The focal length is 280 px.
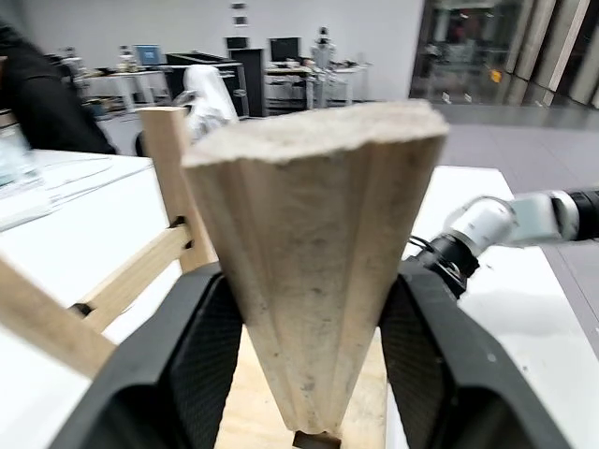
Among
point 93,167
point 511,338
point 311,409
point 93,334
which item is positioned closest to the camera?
point 311,409

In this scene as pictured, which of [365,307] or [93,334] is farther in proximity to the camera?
[93,334]

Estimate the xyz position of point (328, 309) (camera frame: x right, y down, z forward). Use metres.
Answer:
(0.006, 0.017, 0.075)

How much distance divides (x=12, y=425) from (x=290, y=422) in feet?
1.001

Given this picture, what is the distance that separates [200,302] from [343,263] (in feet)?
0.112

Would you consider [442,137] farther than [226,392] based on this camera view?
No

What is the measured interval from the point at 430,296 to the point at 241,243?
0.147 ft

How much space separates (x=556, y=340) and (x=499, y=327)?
56 millimetres

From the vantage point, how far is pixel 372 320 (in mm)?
82

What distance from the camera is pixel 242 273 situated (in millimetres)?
69

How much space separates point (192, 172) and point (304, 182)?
0.021m

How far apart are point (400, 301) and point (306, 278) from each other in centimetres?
2.5

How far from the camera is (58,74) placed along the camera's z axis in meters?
1.114

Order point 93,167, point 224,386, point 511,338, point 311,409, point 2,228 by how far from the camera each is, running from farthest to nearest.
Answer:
point 93,167 → point 2,228 → point 511,338 → point 311,409 → point 224,386

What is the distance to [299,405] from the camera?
12.0 cm

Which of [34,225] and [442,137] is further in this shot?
[34,225]

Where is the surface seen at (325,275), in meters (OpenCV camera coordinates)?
(0.005, 0.007, 0.066)

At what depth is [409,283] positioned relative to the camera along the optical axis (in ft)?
0.227

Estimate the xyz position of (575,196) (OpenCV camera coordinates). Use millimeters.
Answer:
(275, -50, 288)

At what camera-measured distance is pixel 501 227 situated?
283mm

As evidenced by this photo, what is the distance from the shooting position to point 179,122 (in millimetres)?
200

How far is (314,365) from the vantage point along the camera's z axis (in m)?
0.095

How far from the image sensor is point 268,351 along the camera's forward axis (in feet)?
0.308
